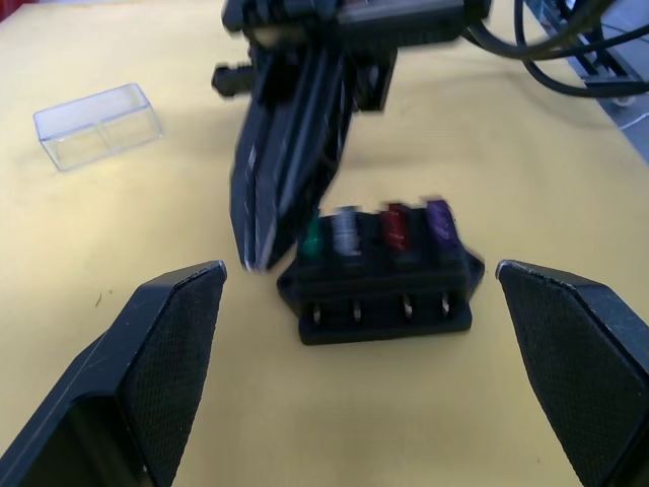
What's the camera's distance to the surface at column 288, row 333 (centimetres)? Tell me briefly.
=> Roughly 16 centimetres.
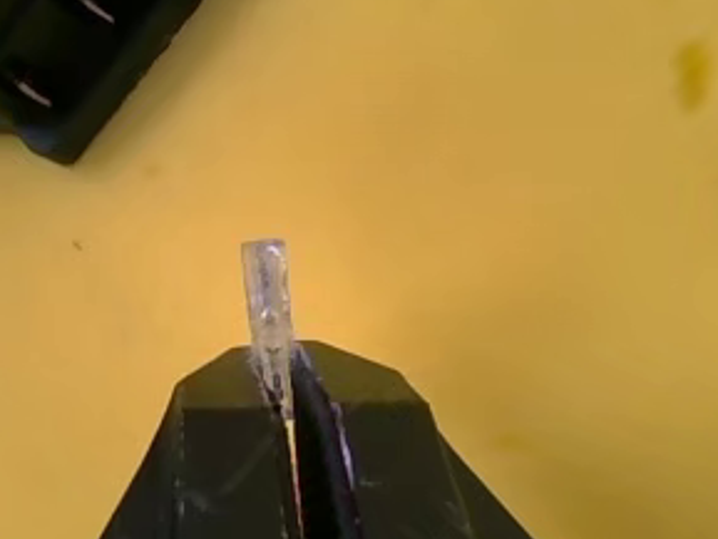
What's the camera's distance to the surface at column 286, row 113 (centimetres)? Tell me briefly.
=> Roughly 14 centimetres.
